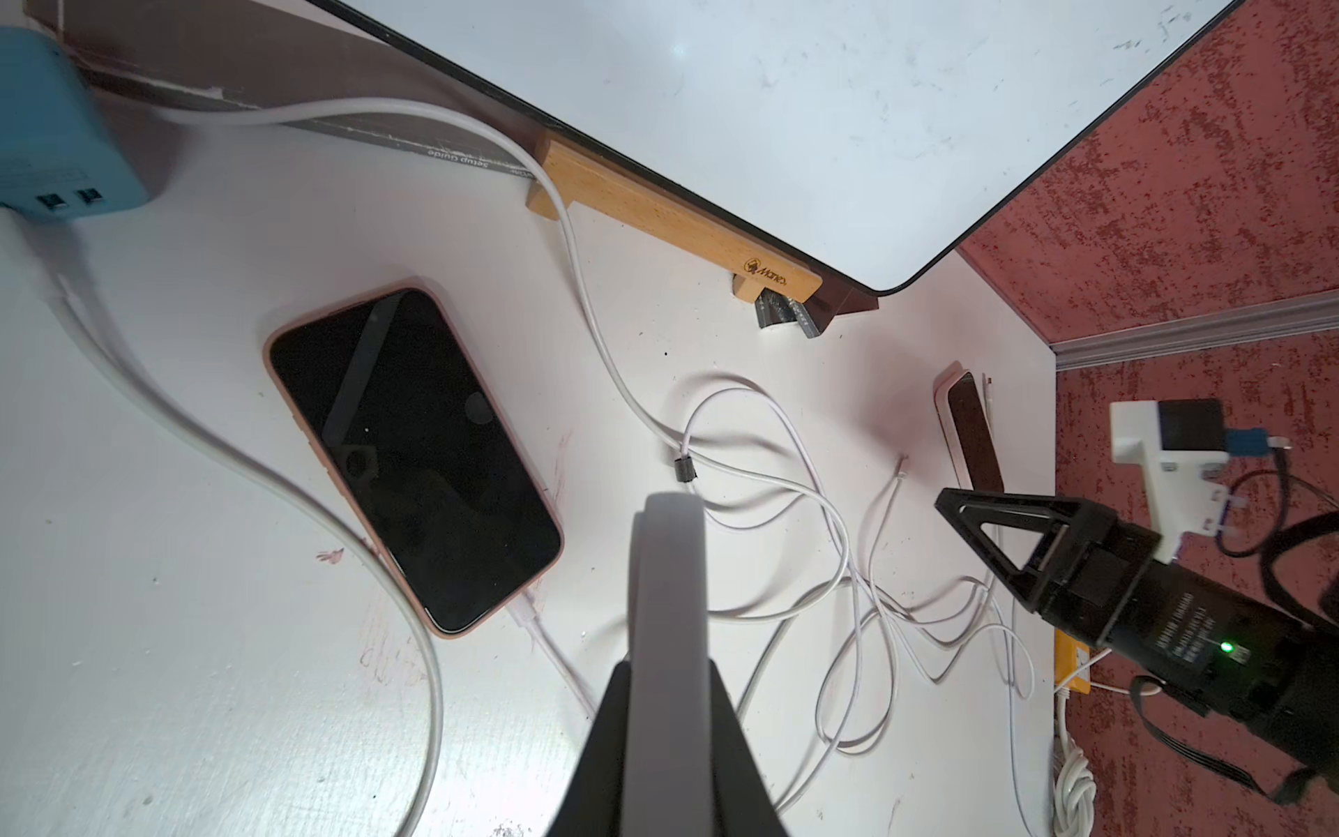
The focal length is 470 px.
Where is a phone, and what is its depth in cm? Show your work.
Location: (413, 463)
Opposite edges: (337, 308), (504, 605)
Size in the image = sqrt((504 - 337)^2 + (605 - 308)^2) = 341 px
Physical size: about 15.1 cm
Distance = focal length * physical size / size in the image = 470 * 15.1 / 341 = 20.8 cm
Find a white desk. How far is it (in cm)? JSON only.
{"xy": [181, 652], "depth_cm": 17.8}
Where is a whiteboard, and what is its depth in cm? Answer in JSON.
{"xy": [796, 107], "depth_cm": 24.0}
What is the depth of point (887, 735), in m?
0.40
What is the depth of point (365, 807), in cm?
20.4
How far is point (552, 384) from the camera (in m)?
0.27
